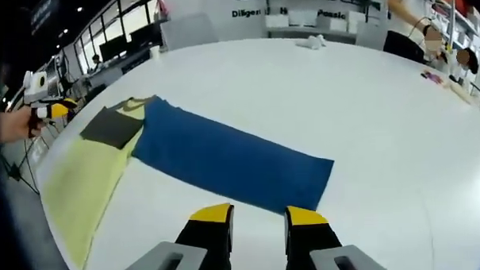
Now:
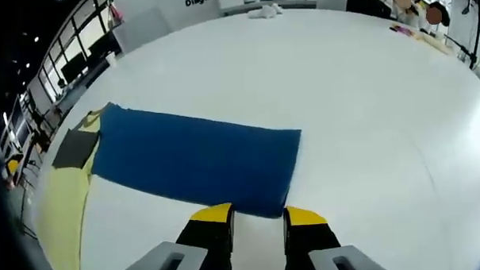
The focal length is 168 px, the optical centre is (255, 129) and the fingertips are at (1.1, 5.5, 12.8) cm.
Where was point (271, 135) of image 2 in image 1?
[306, 159]
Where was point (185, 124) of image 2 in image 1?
[228, 133]
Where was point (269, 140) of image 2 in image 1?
[303, 163]
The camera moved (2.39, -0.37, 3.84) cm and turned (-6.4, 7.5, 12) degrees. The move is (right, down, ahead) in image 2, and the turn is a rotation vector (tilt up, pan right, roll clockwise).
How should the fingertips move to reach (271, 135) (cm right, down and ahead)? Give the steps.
Same point in image 1: (306, 159)
Lens distortion: too large to triangulate
Depth by eye: about 17.2 cm
Right of the camera = (x - centre x) * depth / focal length = (271 - 255) * 17.2 / 168 = 1.6 cm
Down from the camera = (y - centre y) * depth / focal length = (135 - 129) * 17.2 / 168 = 0.6 cm
Offset = (right, down, depth) - fingertips = (1.6, 0.6, 17.2) - (1.1, 5.5, 12.8) = (0.5, -4.9, 4.4) cm
Between the fingers? no
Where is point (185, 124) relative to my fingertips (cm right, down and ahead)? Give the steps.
Same point in image 1: (228, 133)
Lens distortion: too large to triangulate
Depth by eye: about 20.4 cm
Right of the camera: about -9.1 cm
Down from the camera: about -0.7 cm
Offset = (right, down, depth) - fingertips = (-9.1, -0.7, 20.4) - (1.1, 5.5, 12.8) = (-10.2, -6.2, 7.6) cm
Between the fingers? no
